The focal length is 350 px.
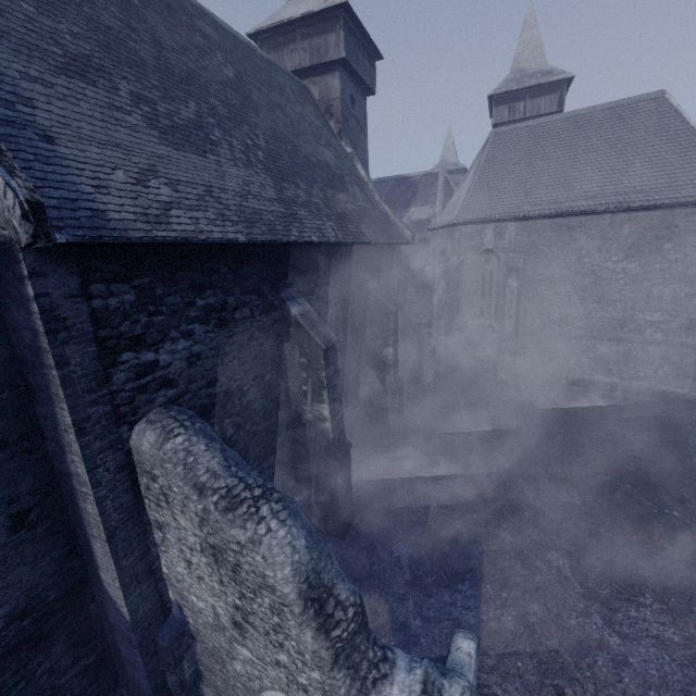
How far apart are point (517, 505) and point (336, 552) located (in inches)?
192

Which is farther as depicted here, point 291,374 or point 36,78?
point 291,374

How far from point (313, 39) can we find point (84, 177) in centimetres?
1381

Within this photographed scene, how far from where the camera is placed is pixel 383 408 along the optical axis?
11.9m

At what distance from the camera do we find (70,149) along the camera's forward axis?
13.7ft

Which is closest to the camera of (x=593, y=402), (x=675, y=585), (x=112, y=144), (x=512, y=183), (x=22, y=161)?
(x=22, y=161)

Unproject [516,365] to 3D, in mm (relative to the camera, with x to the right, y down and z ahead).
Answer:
(8321, 889, 17234)

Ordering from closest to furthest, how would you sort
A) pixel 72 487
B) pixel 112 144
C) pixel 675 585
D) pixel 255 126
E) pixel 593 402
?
pixel 72 487 < pixel 112 144 < pixel 675 585 < pixel 255 126 < pixel 593 402

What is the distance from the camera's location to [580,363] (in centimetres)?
1566

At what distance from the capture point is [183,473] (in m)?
4.21

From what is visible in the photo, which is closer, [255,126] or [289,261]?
[289,261]

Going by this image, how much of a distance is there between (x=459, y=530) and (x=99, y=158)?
9874 mm

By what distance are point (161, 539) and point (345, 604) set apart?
272cm

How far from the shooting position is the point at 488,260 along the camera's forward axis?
1712 cm

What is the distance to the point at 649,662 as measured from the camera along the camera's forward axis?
18.4ft

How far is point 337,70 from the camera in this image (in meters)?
13.8

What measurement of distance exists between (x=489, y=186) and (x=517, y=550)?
51.8 feet

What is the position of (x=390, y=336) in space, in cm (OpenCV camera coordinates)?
(137, -36, 1109)

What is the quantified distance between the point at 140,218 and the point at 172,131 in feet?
9.09

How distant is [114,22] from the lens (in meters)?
6.13

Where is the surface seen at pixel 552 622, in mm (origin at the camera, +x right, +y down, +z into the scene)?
(3707, 4966, 6293)

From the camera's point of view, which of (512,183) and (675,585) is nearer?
(675,585)

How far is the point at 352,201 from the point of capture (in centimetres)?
1200
